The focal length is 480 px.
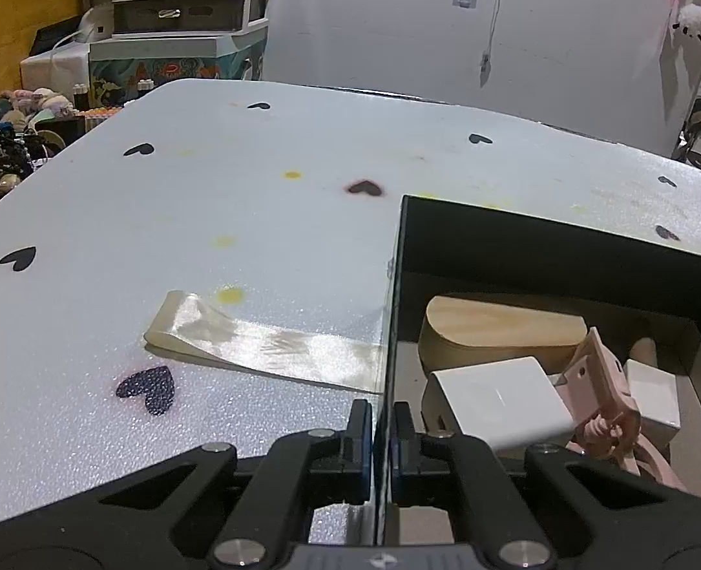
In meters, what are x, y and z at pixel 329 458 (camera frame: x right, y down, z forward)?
(-0.005, 0.037, 0.098)

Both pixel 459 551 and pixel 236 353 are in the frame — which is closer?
pixel 459 551

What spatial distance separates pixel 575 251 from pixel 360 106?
1.257 ft

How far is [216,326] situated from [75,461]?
0.322 feet

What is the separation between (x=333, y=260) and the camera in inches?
11.78

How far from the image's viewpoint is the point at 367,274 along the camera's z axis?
291 mm

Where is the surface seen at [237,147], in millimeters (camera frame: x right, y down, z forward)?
(-105, -127, 426)

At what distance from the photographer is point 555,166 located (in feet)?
1.56

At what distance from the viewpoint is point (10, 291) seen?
24.4 centimetres

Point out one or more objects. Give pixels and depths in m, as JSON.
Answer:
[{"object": "cream ribbon strip", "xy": [260, 341], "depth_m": 0.237}, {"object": "black open box", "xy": [550, 231], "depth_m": 0.229}, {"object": "table", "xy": [188, 189], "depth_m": 0.355}, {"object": "pink eyelash curler", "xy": [603, 397], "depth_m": 0.183}]

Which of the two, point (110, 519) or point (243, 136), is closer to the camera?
point (110, 519)

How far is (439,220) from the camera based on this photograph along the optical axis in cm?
23.2

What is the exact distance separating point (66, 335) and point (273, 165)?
23.4 centimetres

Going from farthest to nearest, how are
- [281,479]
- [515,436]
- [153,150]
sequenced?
[153,150] > [515,436] > [281,479]

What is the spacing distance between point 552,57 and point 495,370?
1.11 meters

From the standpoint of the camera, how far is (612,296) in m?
0.25

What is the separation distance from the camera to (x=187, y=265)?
281 millimetres

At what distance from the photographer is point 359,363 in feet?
0.76
